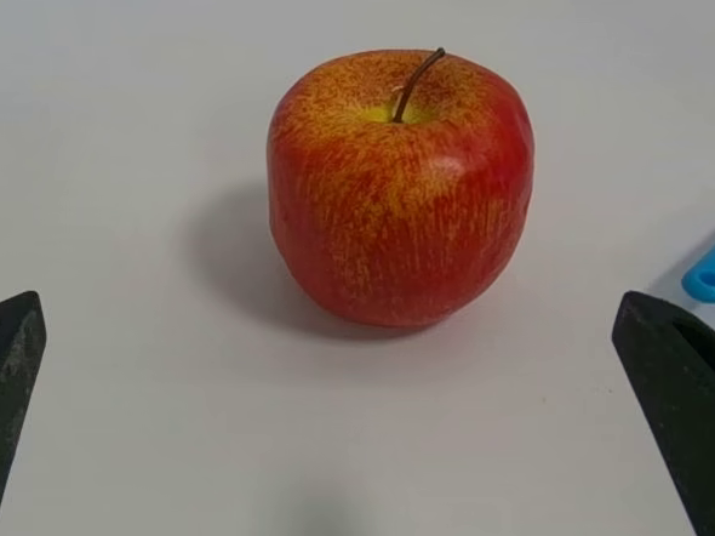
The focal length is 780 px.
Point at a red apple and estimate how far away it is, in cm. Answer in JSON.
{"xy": [400, 189], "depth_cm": 19.7}
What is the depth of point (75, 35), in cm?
39.5
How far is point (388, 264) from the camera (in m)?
0.208
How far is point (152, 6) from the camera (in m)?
0.419
